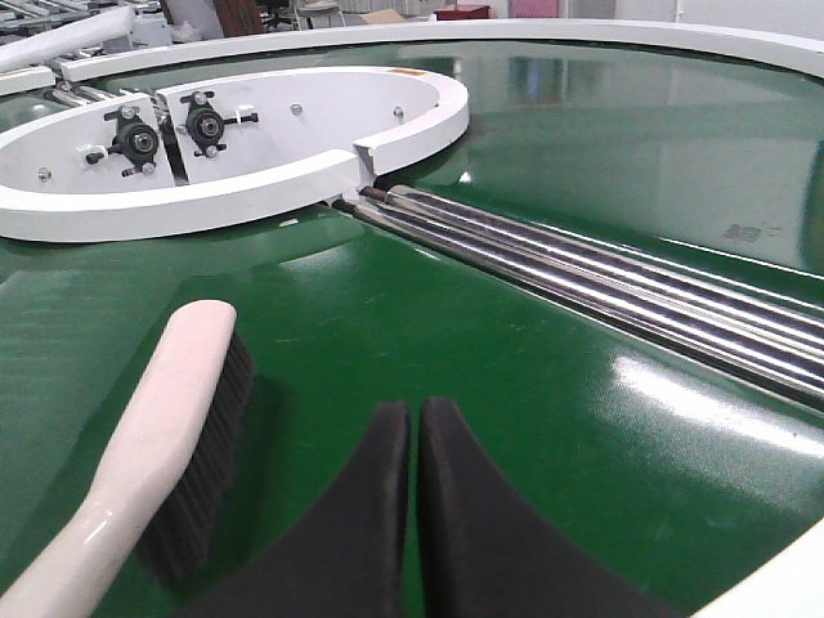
Given the steel rollers at (581, 277) and the broom at (153, 420), the closer one to the gripper is the broom.
